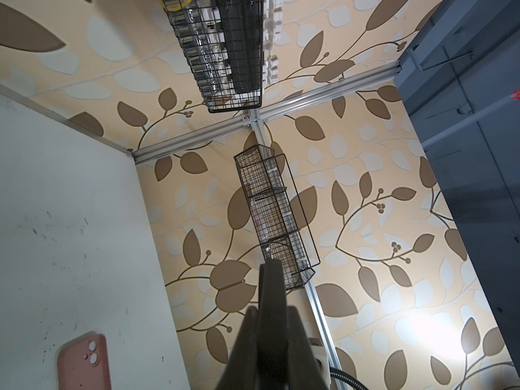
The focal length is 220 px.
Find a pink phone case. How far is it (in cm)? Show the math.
Position in the image: (83, 359)
Opposite edges: (57, 365), (107, 361)
Span in pixels = √((107 − 57)² + (365 − 361)²) = 50 px
Actual span ≈ 7.7 cm
Depth = focal length × actual span ÷ span in pixels = 220 × 7.7 ÷ 50 = 33.9 cm
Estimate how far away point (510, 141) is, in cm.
227.5
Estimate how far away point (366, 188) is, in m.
0.739
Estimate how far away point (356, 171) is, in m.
0.747
